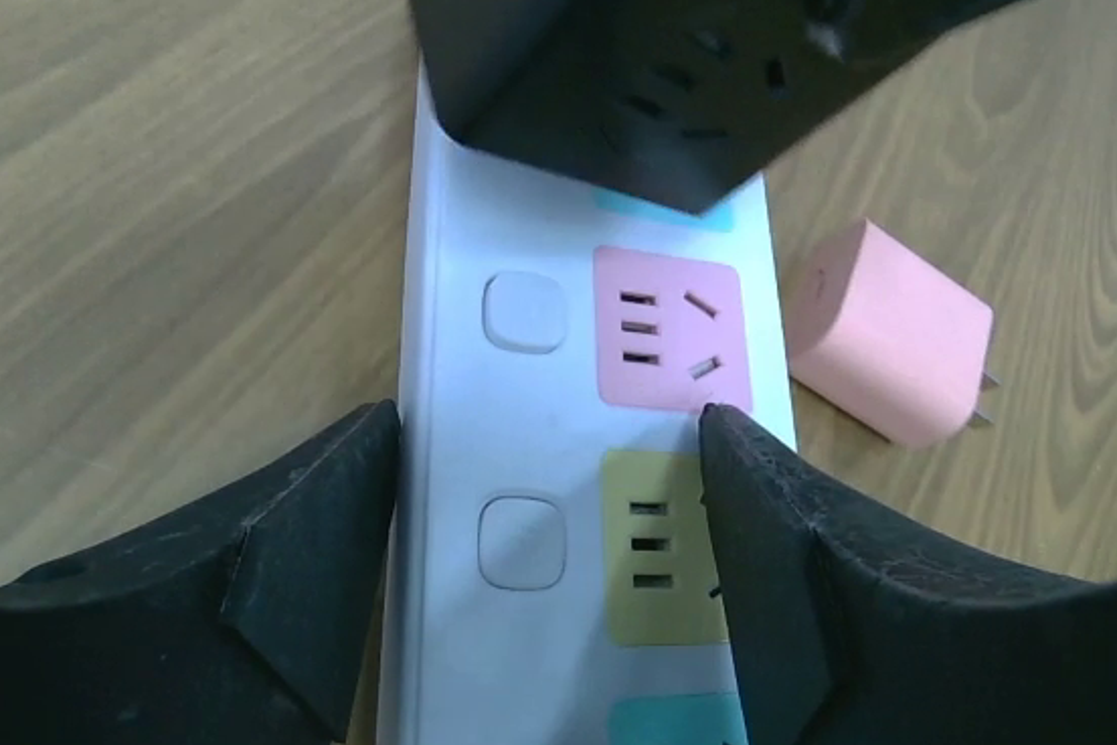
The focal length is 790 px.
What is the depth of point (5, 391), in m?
0.138
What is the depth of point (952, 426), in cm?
19.1
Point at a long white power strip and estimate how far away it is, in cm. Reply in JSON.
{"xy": [559, 660], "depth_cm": 12.8}
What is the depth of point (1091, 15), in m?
0.332
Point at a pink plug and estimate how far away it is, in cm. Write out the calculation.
Position in the image: (887, 337)
Edge pixels: (803, 280), (978, 397)
Apparent size = √((978 − 803)² + (397 − 280)²) = 211 px
Physical size ≈ 5.0 cm
Distance = focal length × physical size ÷ apparent size = 790 × 5.0 ÷ 211 = 18.7 cm
